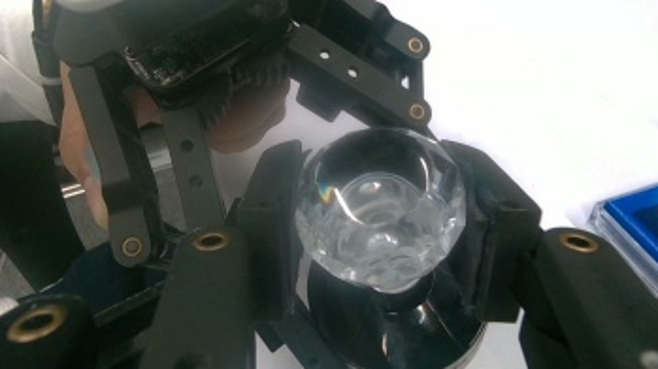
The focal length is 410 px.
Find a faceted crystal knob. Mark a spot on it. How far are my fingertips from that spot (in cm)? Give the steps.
Where the fingertips would meet: pixel (369, 187), depth ≈ 11.2 cm
Faceted crystal knob: pixel (379, 209), depth ≈ 8.2 cm
Forward = object depth − fingertip depth = 8.2 − 11.2 = -3.0 cm
Right of the fingertips ≈ 0.0 cm
Down from the fingertips ≈ 0.3 cm
Total distance = √(forward² + right² + down²) = √((-3.0)² + 0.0² + 0.3²) = 3.0 cm
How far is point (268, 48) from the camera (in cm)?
12.5
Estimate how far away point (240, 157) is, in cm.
25.7
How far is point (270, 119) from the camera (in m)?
0.169
